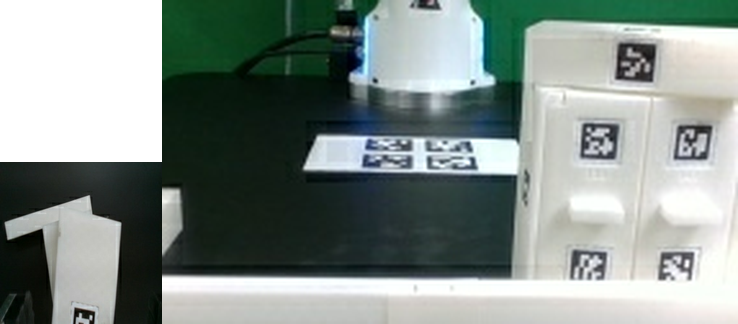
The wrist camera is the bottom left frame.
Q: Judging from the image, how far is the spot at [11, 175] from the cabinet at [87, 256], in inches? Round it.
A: approx. 9 inches
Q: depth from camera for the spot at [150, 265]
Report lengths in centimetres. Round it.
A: approx. 30 centimetres
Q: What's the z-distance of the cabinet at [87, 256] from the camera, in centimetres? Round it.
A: approx. 10 centimetres
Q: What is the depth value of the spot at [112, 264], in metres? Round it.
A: approx. 0.11 metres
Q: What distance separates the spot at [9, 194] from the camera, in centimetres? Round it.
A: approx. 24 centimetres
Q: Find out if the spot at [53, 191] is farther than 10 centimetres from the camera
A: yes
